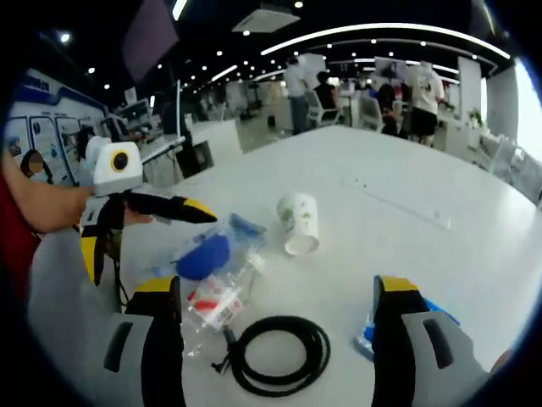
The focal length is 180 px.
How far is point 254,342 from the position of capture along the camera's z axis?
165 millimetres

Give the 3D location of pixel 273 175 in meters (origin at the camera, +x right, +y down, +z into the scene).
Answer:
(-0.003, -0.074, 0.529)

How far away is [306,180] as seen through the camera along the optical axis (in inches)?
18.80

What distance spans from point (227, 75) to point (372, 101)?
4.225m

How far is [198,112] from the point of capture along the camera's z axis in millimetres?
4311

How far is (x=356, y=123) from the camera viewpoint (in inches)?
125.50

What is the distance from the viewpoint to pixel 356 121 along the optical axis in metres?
3.182

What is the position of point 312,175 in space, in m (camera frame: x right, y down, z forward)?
(0.108, -0.071, 0.497)

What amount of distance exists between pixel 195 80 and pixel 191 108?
81.8 cm

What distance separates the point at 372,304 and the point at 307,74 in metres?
3.941

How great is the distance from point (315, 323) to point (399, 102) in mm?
2985

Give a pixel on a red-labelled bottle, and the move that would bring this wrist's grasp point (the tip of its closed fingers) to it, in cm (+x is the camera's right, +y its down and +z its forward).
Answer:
(216, 292), offset (-7.9, 5.2, 5.2)

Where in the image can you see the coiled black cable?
[275, 354]

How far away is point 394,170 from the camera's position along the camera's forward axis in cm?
45.8

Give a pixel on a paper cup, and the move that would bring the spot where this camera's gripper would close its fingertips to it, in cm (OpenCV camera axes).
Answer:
[299, 222], offset (2.4, -2.3, 13.2)

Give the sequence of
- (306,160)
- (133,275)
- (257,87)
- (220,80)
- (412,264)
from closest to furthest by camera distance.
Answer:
(412,264) < (133,275) < (306,160) < (220,80) < (257,87)

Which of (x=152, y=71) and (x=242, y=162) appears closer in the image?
(x=242, y=162)

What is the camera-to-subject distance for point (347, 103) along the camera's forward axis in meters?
3.015

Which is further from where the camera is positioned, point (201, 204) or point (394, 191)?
point (394, 191)

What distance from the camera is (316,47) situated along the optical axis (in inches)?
150.99
